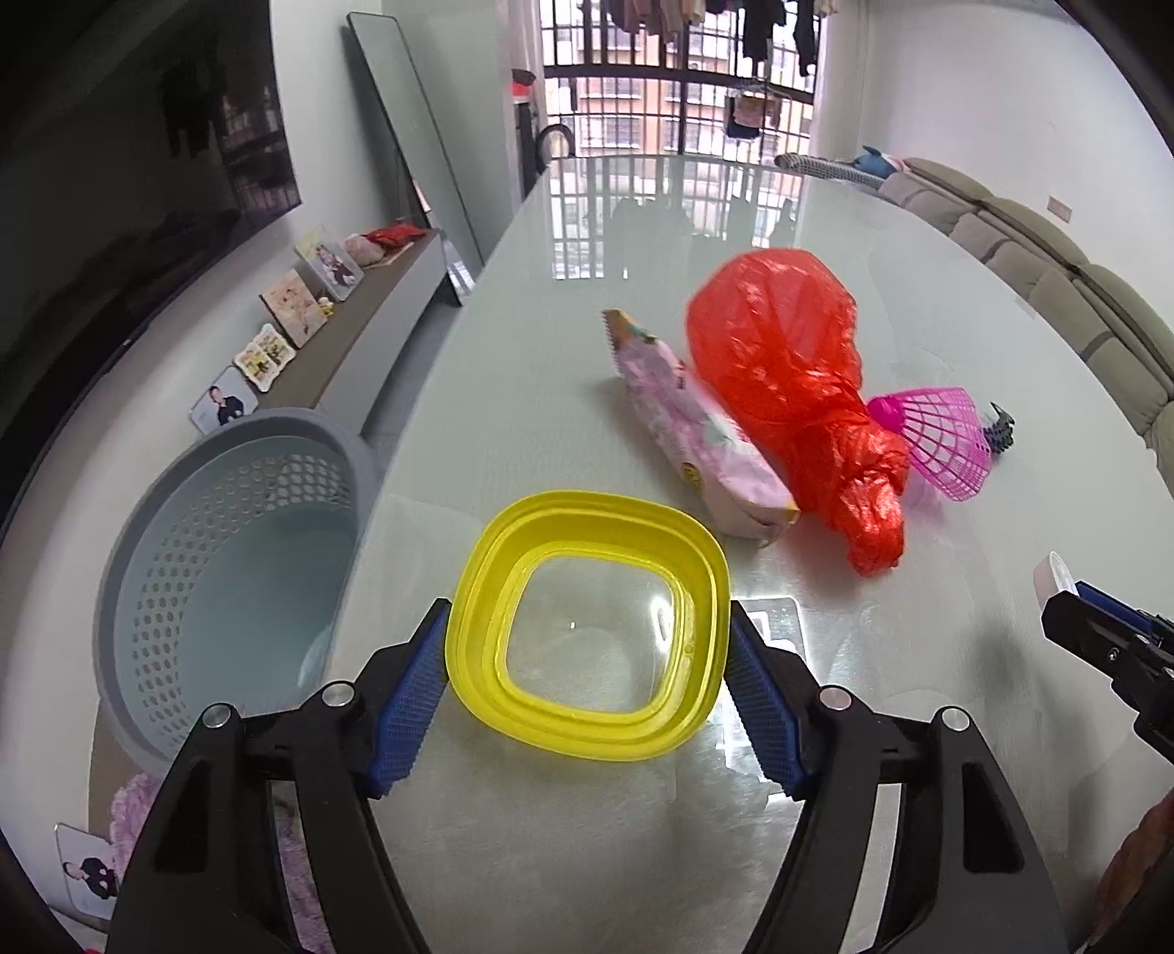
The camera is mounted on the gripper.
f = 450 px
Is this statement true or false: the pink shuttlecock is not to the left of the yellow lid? true
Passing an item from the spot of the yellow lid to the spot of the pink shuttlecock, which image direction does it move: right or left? right
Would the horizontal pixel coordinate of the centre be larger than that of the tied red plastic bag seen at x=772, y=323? no
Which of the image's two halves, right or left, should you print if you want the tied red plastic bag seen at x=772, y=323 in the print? right
